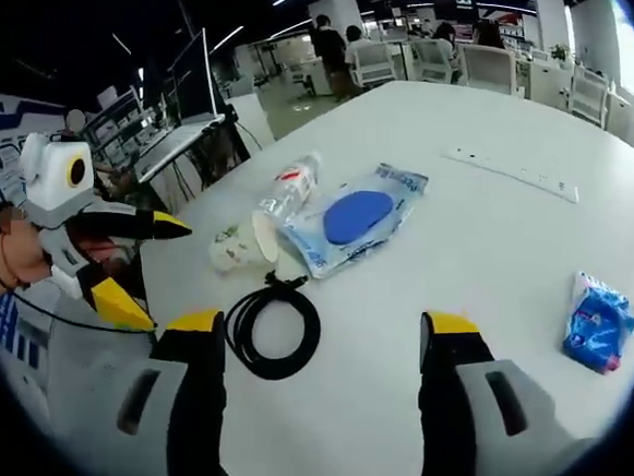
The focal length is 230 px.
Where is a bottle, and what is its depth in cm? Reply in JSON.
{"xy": [291, 188], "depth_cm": 34.7}
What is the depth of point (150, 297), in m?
0.31
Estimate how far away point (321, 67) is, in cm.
342.6
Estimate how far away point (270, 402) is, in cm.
16.3
